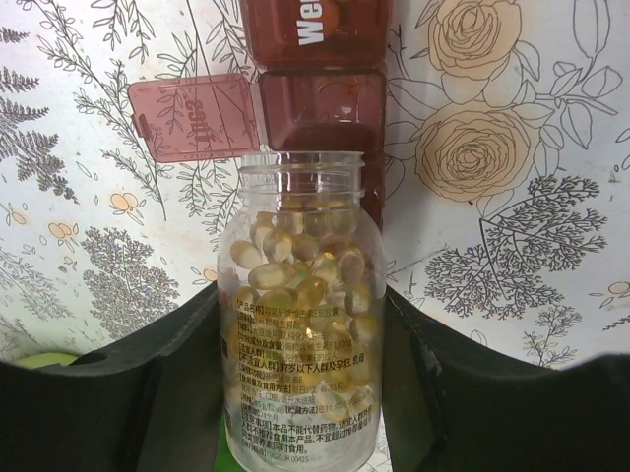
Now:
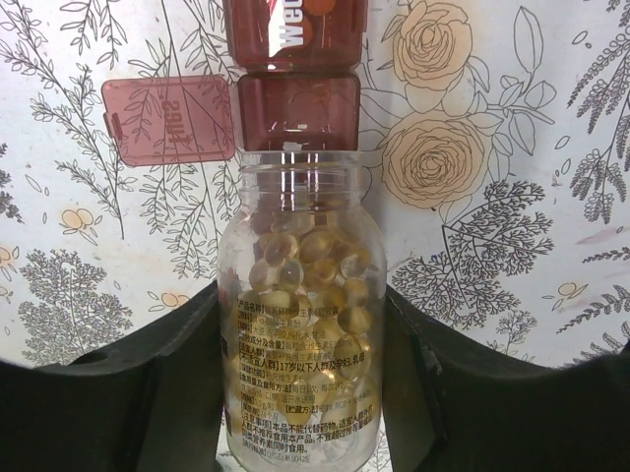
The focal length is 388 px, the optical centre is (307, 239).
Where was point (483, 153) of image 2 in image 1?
[529, 147]
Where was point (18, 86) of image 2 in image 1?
[61, 81]
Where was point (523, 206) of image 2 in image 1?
[572, 203]
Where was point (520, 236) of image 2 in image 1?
[567, 232]
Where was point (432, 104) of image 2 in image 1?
[472, 95]
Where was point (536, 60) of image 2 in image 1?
[600, 43]
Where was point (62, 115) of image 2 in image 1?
[102, 108]
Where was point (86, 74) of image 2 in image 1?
[119, 68]
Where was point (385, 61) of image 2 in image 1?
[419, 49]
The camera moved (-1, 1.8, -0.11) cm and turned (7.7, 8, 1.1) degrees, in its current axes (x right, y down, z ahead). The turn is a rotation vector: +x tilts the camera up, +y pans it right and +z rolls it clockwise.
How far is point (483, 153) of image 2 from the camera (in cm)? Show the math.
In image 1: (529, 147)
Lens distortion: small
With the camera's turn undone = (529, 147) rotated by (-7.7, -8, -1.1) degrees = (457, 201)
Shift in y = 201 - 153 = 48 px
Pixels from centre = 201 - 239 = -38 px
Depth = (focal length · move down - pixels from centre · move ahead) / shift = (388 · 1.8 - (-38) · (-0.11)) / 48 = (698.4 - 4.18) / 48 = 694.22 / 48 = 14.5 cm
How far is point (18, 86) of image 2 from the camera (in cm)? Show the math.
In image 1: (61, 81)
Lens distortion: small
With the camera's turn undone = (61, 81) rotated by (-7.7, -8, -1.1) degrees = (-11, 131)
Shift in y = 131 - 86 = 45 px
Pixels from centre = 131 - 239 = -108 px
Depth = (focal length · move down - pixels from centre · move ahead) / shift = (388 · 1.8 - (-108) · (-0.11)) / 45 = (698.4 - 11.88) / 45 = 686.52 / 45 = 15.3 cm
